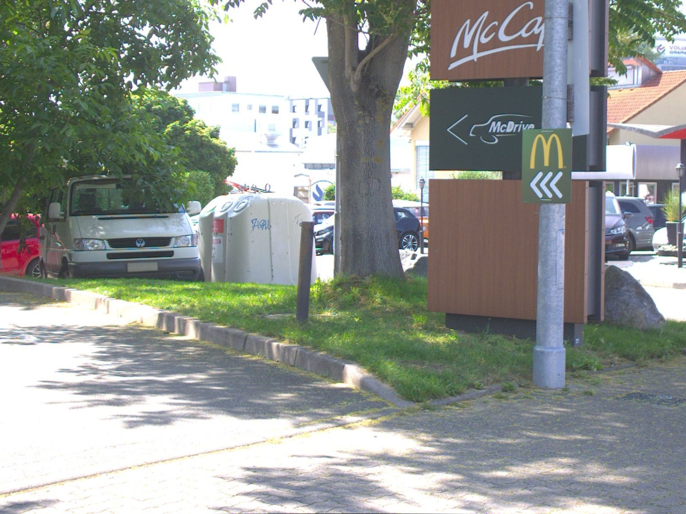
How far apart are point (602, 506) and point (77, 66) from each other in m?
13.7

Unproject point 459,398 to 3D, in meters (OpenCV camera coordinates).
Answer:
(0.74, 0.89, 9.33)

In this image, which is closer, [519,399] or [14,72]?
[519,399]

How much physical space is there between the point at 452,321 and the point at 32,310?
15.5ft

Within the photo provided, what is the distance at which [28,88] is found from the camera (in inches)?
739

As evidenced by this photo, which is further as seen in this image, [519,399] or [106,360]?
[106,360]

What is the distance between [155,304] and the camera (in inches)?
552

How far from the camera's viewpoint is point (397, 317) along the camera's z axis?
1261 cm

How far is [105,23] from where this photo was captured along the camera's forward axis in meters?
22.1

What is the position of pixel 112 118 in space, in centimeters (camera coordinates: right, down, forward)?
(-329, -197, 2094)

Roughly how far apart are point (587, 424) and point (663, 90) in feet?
207

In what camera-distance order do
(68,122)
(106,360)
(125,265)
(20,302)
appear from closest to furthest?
(106,360) → (20,302) → (125,265) → (68,122)

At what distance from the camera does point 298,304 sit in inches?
525

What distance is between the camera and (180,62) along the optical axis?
21.6 metres

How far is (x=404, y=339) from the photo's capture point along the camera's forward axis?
1067 centimetres

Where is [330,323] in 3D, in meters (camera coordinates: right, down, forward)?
(-0.10, 0.53, 11.84)

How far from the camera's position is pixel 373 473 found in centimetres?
714

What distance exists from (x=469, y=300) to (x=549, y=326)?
73cm

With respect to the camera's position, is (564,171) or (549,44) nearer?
(564,171)

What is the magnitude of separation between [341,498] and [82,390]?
3.26 m

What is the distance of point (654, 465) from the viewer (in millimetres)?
7660

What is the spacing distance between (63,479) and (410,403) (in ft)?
9.50

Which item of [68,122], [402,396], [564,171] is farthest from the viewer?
[68,122]
